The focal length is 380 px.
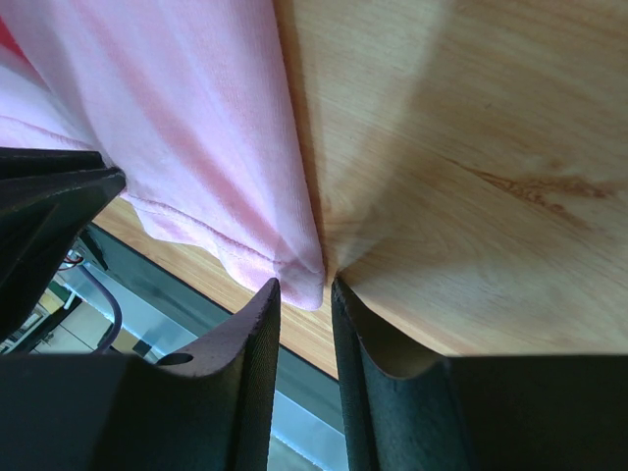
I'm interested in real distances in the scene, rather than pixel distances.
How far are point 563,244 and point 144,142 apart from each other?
0.441 ft

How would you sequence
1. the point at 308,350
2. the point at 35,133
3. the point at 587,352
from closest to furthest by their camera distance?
the point at 587,352, the point at 35,133, the point at 308,350

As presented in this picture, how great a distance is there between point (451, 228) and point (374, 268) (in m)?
0.037

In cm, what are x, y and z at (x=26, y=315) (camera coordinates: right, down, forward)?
(-11.1, 3.2, 14.7)

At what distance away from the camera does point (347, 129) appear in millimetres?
90

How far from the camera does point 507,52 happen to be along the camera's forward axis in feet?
0.198

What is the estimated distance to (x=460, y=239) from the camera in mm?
96

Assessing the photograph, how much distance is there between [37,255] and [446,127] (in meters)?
0.160

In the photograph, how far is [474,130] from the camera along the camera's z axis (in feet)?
0.239

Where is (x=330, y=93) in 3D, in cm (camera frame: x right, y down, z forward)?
(0.5, -3.2, 8.5)

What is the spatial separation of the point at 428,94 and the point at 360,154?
24 mm

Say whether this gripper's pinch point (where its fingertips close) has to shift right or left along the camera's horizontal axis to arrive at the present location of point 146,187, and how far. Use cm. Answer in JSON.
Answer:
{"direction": "left", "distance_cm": 7.1}

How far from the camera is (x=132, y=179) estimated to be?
16.8 centimetres

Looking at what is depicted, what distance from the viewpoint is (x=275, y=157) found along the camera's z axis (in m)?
0.104

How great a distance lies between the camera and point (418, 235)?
10.4 centimetres

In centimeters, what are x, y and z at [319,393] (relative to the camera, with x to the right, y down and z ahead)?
(0.7, 12.1, 28.7)

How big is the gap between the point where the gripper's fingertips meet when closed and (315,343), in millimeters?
80

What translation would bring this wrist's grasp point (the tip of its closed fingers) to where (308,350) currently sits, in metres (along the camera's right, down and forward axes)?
(0.000, 0.051, 0.084)

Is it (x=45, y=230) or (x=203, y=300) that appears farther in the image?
(x=203, y=300)

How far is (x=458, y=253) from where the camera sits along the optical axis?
0.100 m

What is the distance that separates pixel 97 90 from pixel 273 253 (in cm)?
8.4

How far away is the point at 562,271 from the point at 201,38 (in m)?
0.098

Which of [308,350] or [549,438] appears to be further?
[308,350]

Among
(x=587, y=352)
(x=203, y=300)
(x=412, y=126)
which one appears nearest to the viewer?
(x=412, y=126)

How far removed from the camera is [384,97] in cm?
7.9

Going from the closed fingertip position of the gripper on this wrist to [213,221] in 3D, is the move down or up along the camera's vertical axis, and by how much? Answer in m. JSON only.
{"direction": "up", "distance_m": 0.025}

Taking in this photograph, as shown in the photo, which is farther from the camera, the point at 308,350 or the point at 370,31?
the point at 308,350
